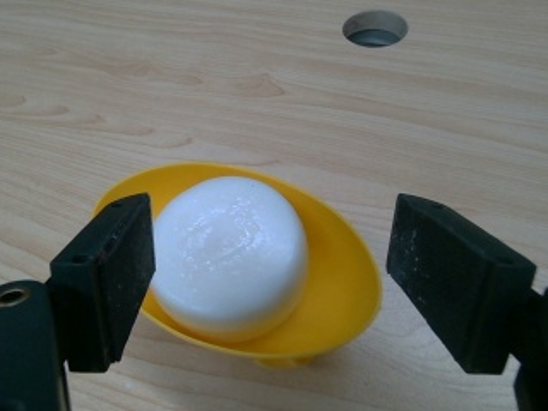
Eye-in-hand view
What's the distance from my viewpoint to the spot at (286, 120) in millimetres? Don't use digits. Two hundred sixty-one millimetres.
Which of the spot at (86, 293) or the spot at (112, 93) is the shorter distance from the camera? The spot at (86, 293).
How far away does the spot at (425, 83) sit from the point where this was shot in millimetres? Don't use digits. Two hundred sixty-nine millimetres.
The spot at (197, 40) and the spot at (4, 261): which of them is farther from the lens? The spot at (197, 40).
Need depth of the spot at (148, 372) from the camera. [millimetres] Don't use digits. One hundred seventy-eight millimetres.
